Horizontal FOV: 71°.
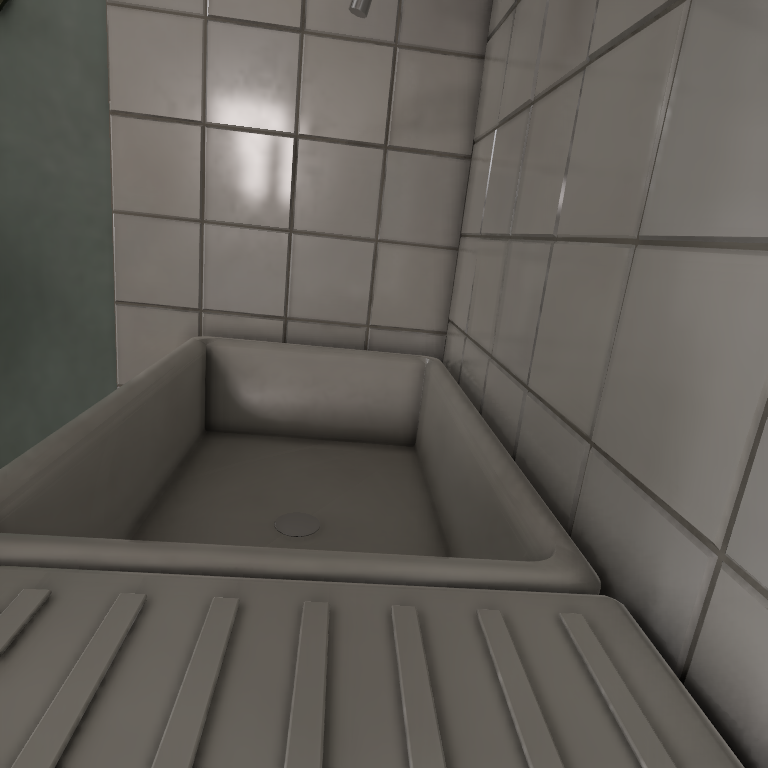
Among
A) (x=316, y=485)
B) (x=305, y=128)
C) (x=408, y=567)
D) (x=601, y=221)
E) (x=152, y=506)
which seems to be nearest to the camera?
(x=408, y=567)

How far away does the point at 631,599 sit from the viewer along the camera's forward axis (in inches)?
13.70

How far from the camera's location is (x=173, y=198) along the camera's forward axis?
0.91 metres

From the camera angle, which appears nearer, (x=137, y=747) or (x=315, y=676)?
(x=137, y=747)

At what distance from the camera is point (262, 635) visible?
0.908 feet

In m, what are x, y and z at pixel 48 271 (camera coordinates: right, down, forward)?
(-0.586, -0.196, 0.933)

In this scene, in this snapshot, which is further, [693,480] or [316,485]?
[316,485]

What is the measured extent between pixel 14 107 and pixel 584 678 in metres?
1.09

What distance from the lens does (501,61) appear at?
30.86 inches

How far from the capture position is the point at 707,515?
11.25 inches

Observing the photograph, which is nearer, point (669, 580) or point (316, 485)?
point (669, 580)

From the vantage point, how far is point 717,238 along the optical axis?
0.30 meters

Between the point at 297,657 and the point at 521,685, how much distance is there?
110 millimetres

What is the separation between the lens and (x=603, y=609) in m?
0.33

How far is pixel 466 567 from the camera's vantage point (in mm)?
355

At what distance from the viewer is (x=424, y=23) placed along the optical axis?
86.4 cm

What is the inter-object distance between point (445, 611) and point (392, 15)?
0.91m

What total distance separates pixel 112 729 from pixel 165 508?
0.52m

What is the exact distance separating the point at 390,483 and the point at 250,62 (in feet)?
2.34

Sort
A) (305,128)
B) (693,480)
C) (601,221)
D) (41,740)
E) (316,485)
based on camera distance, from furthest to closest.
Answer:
1. (305,128)
2. (316,485)
3. (601,221)
4. (693,480)
5. (41,740)

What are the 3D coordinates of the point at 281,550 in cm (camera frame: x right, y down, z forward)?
(-6.7, 10.9, 35.1)

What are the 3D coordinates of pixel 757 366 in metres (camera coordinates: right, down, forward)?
(0.183, -0.009, 0.261)

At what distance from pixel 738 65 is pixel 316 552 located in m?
0.38
